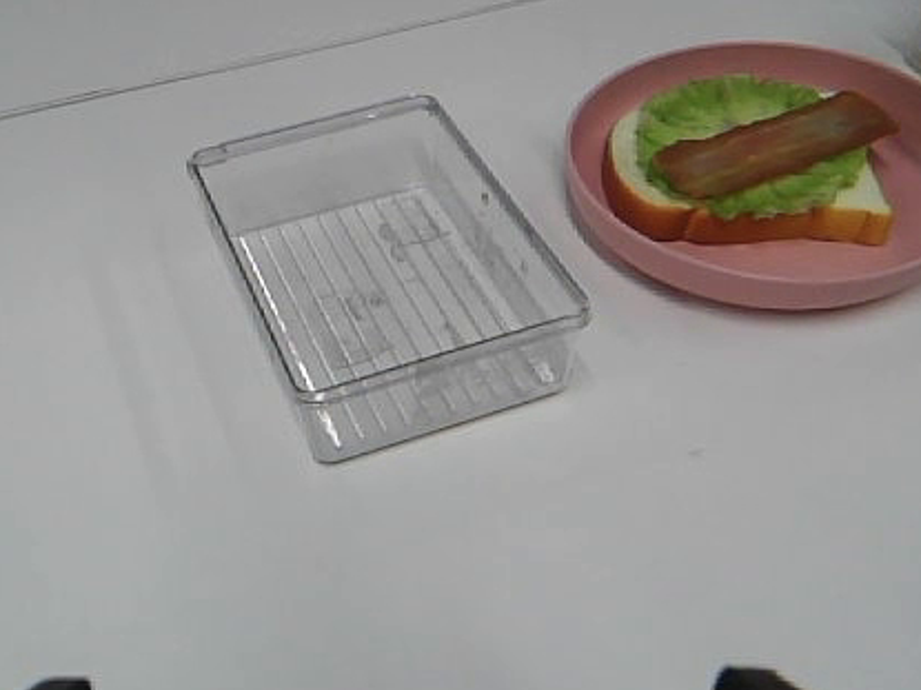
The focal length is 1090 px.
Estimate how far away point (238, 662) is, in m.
0.41
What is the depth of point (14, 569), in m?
0.44
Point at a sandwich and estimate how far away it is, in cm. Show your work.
Pixel: (757, 160)
Edges: (604, 158), (868, 161)
Size in pixels = √((868 - 604)² + (161 - 158)²) = 264 px
Real size ≈ 13.0 cm
Distance from the camera = focal length × real size / size in pixels = 1090 × 13.0 / 264 = 53.7 cm
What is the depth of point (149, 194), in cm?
61.3
